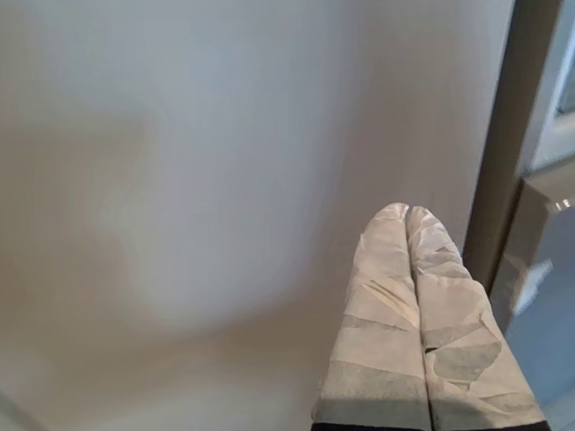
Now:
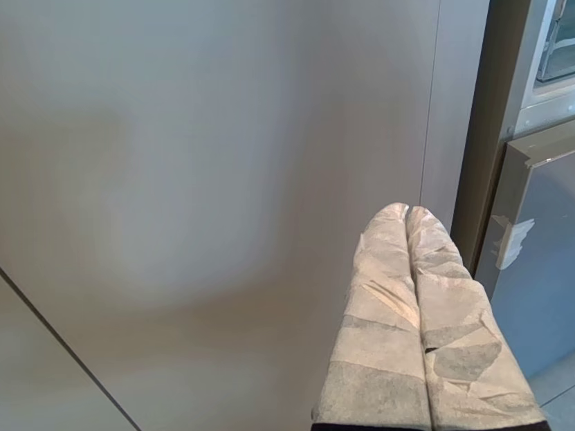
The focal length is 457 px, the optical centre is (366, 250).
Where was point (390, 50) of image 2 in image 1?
[397, 86]
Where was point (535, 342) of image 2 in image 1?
[545, 374]
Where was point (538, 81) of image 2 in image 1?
[559, 112]
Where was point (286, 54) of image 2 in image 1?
[276, 97]
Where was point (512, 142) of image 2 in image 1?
[529, 180]
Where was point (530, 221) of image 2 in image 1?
[547, 263]
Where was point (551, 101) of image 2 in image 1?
[571, 132]
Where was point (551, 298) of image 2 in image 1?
[565, 333]
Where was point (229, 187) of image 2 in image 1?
[211, 245]
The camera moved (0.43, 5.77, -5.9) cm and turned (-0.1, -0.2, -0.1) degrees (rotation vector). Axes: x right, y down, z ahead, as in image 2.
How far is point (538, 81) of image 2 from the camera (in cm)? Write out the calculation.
Same point in image 1: (559, 112)
Lens distortion: small
With the camera's turn undone = (559, 112) rotated by (0.1, 0.2, 0.1) degrees = (561, 111)
Parallax in y = 111 - 81 = 30 px
Pixels from centre = 111 - 250 = -139 px
Depth = (focal length * move down - pixels from centre * move ahead) / parallax = (457 * 5.77 - (-139) * (-5.9)) / 30 = (2636.89 - 820.1) / 30 = 1816.79 / 30 = 60.6 cm
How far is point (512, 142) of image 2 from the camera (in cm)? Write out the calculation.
Same point in image 1: (529, 180)
Lens distortion: small
With the camera's turn undone = (529, 180) rotated by (0.1, 0.2, 0.1) degrees = (531, 179)
Parallax in y = 179 - 142 = 37 px
Pixels from centre = 179 - 250 = -71 px
Depth = (focal length * move down - pixels from centre * move ahead) / parallax = (457 * 5.77 - (-71) * (-5.9)) / 37 = (2636.89 - 418.9) / 37 = 2217.99 / 37 = 59.9 cm
